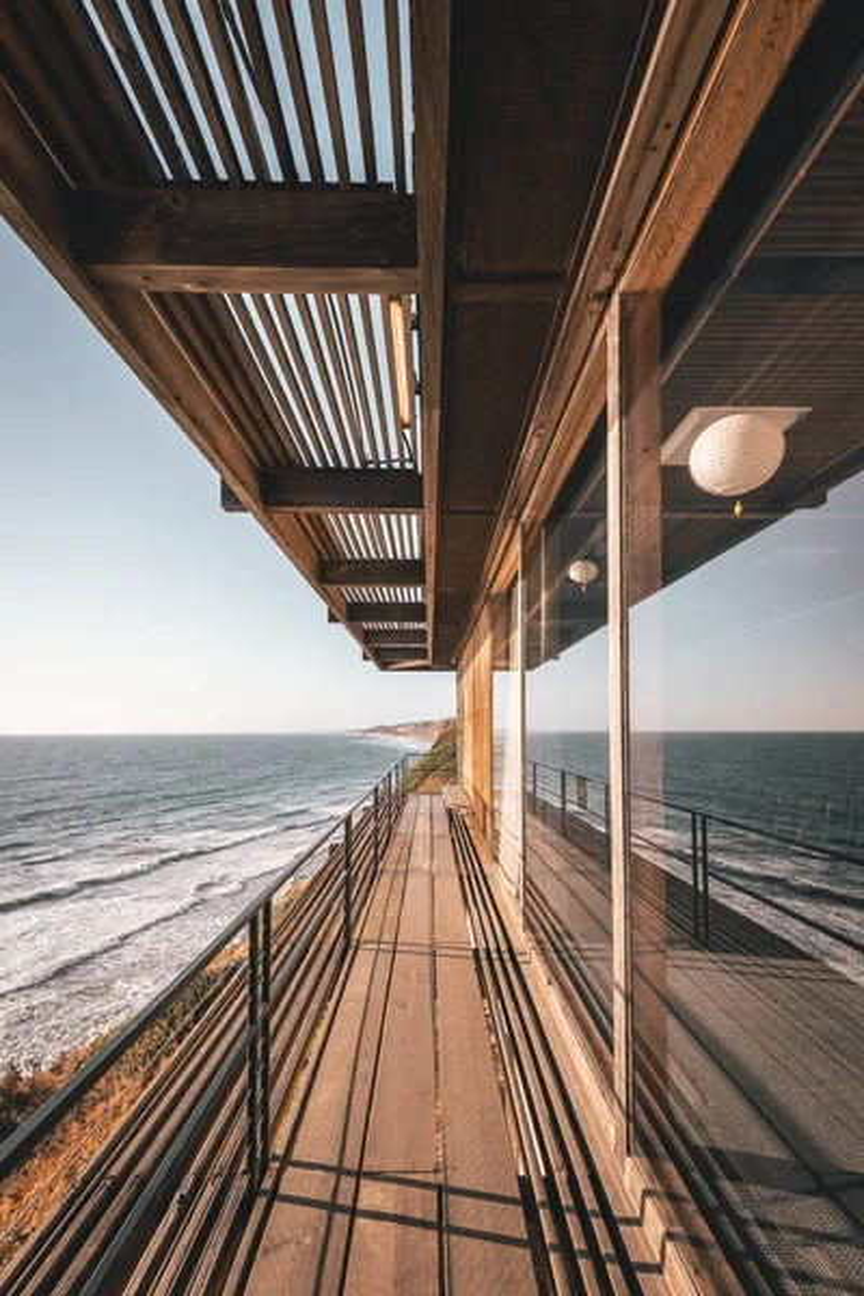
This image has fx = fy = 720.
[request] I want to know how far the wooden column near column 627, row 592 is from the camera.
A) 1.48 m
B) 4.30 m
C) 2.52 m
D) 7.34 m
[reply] C
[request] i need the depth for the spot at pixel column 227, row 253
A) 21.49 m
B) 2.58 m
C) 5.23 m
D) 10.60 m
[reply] B
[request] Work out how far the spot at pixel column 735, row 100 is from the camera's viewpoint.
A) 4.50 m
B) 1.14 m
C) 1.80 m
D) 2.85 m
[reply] C
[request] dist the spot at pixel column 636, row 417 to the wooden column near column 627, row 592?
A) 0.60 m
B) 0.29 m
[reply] A
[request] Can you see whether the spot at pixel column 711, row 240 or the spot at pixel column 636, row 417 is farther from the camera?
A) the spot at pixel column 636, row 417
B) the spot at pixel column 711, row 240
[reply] A
